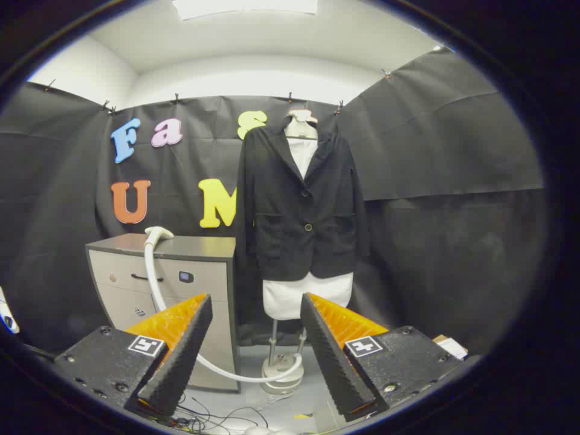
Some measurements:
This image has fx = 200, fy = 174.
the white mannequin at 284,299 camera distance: 0.579 metres.
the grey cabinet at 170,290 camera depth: 0.461 metres.
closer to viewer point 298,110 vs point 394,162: Point 394,162.
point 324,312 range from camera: 0.119 metres.
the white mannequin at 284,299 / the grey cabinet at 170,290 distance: 0.360 metres.
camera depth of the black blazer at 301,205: 0.644 metres.
